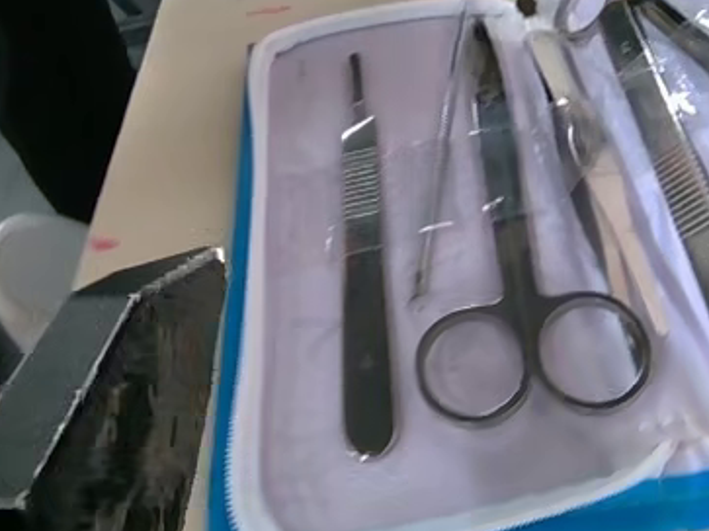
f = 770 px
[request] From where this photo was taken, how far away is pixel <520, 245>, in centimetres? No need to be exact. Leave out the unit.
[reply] 18
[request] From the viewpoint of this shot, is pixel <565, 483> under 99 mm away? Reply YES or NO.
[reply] NO.
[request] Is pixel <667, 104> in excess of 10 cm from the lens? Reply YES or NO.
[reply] YES.
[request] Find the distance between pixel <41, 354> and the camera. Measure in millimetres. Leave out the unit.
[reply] 69
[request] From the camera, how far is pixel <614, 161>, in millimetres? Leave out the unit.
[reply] 191
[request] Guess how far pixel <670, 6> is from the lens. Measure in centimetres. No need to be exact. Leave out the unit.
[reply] 21
